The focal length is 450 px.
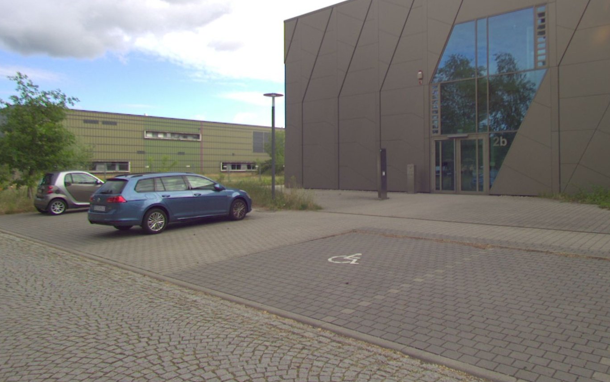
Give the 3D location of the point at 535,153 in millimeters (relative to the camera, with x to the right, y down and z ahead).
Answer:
(9017, -1397, 16796)

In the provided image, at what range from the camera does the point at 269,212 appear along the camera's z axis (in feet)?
49.6

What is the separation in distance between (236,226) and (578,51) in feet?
45.1

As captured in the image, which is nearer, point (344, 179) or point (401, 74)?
point (401, 74)

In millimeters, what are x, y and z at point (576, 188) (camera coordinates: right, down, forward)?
(10040, -79, 15871)

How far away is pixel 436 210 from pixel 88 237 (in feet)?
32.2

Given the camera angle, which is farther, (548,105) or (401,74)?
(401,74)

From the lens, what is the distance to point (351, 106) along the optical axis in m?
23.1

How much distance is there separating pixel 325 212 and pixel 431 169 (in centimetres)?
758

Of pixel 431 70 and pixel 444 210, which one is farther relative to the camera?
pixel 431 70

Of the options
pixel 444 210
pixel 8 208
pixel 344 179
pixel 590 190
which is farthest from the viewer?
pixel 344 179

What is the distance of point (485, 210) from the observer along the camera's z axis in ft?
43.9

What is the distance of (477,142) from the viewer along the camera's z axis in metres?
18.5

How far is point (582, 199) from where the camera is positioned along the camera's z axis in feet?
49.2

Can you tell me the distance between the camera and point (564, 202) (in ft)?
46.4

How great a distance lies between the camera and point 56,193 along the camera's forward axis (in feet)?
55.2

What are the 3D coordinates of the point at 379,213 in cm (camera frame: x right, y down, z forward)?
(231, 67, 1368)

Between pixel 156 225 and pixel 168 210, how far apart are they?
45 centimetres

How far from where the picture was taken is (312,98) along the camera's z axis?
81.9ft

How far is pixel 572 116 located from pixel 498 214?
657 cm

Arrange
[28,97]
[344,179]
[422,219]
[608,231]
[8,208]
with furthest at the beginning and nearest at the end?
1. [344,179]
2. [28,97]
3. [8,208]
4. [422,219]
5. [608,231]

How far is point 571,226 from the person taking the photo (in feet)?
32.4

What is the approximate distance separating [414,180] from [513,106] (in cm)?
2501
